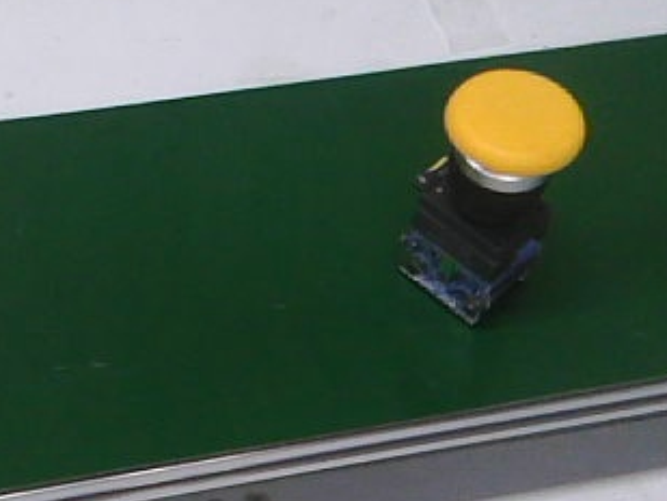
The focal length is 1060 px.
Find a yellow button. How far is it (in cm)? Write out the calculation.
Pixel: (514, 119)
Opposite edges: (445, 123), (583, 123)
Size in the image = 583 - 445 = 138 px
Physical size ≈ 3.7 cm
Depth = focal length * physical size / size in the image = 1060 * 3.7 / 138 = 28.4 cm
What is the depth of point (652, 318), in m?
0.347
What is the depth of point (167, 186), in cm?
37.4
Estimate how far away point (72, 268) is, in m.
0.353
